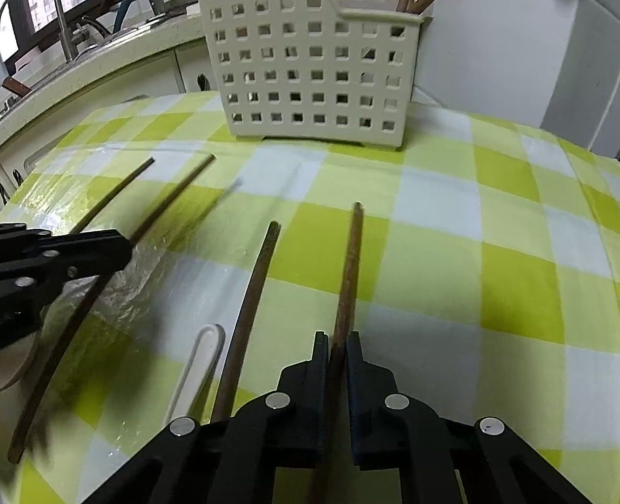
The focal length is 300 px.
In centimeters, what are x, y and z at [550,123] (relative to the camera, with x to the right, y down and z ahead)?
(32.0, -18.3, 29.0)

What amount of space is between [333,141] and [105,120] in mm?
362

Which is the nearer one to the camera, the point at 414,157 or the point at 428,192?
the point at 428,192

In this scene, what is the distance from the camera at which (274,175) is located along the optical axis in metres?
0.208

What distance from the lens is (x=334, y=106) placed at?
198 millimetres

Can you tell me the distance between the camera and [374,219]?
0.577 ft

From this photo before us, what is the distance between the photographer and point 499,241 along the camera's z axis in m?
0.159

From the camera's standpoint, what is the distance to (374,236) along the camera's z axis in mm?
168

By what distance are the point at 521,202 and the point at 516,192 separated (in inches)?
0.46

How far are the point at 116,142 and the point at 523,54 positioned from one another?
524mm

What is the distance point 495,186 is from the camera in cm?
19.0

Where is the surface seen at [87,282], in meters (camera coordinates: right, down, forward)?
(-0.152, 0.018, 0.165)

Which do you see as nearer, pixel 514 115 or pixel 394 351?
pixel 394 351

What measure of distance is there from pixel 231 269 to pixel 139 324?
2.42 inches

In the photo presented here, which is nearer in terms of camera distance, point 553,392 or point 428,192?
point 553,392

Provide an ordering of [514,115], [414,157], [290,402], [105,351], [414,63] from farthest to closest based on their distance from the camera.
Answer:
[514,115]
[414,157]
[414,63]
[105,351]
[290,402]

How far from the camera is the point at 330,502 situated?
8.9 centimetres

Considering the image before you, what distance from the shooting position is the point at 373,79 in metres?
0.173

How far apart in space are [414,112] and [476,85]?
0.251m

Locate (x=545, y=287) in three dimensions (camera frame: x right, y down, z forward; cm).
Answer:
(13.6, 1.9, 13.7)

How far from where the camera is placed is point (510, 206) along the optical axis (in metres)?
0.177

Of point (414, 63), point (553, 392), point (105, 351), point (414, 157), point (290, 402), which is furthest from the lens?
point (414, 157)
